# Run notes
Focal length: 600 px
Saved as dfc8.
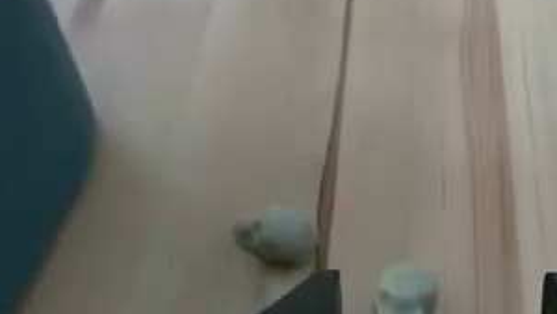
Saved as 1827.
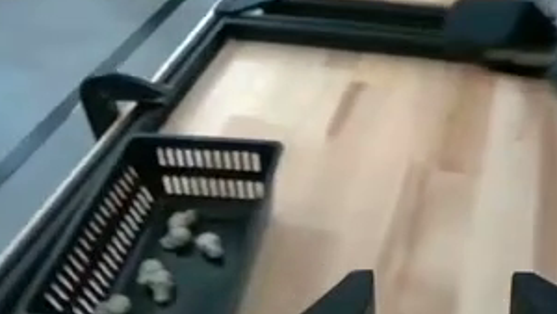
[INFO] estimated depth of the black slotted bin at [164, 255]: 42.4 cm
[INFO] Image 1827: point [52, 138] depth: 200.4 cm
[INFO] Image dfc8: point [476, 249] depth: 13.0 cm
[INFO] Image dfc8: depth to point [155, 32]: 19.1 cm
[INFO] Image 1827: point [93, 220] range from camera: 39.9 cm
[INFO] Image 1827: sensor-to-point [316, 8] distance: 63.3 cm
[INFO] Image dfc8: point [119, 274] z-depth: 14.5 cm
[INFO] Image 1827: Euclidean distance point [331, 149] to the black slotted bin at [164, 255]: 15.3 cm
